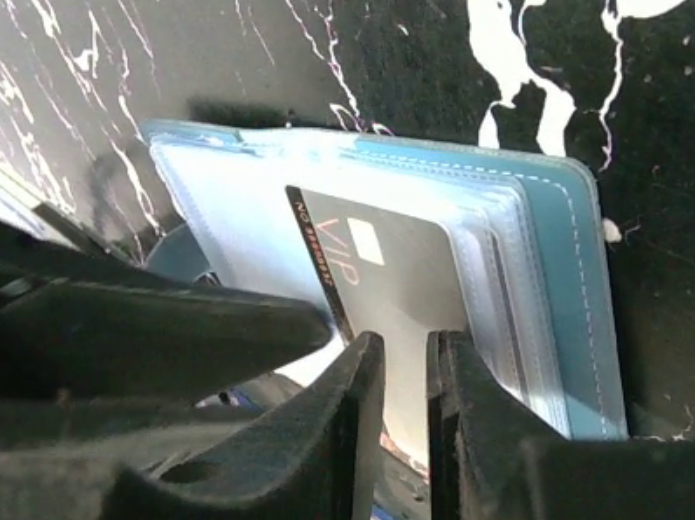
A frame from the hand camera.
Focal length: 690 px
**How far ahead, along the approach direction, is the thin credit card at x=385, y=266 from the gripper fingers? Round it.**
Around 2 centimetres to go.

